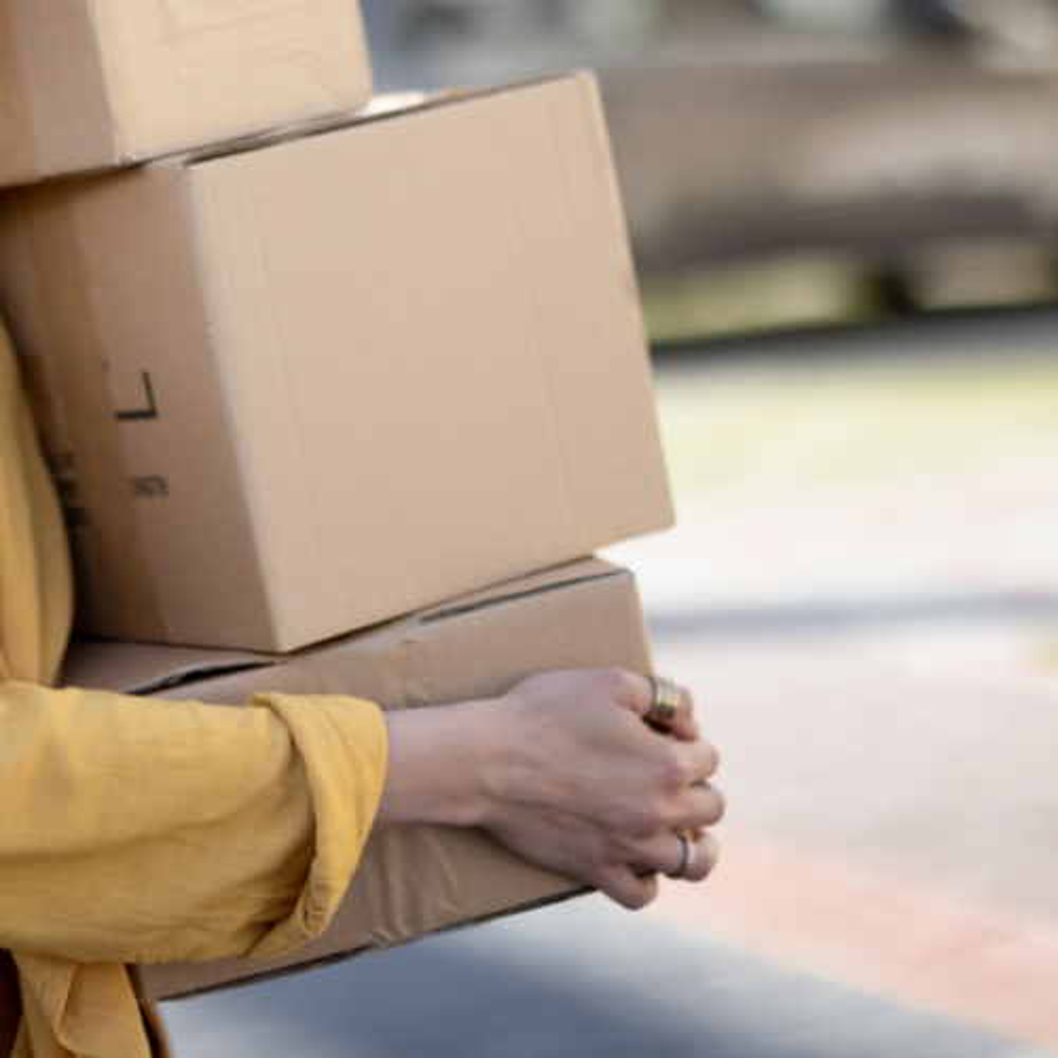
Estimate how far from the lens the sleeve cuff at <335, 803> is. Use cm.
It's roughly 106.6 cm from the lens.
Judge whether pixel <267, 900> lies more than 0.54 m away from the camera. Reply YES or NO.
YES
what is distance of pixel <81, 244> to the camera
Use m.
Somewhere near 1.162 m.
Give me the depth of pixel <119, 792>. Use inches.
The camera is 41.1 in from pixel <119, 792>.
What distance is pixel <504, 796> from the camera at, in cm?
That's 115.0 cm.
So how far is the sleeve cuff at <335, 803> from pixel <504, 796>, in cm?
Around 11.1 cm, point to point.
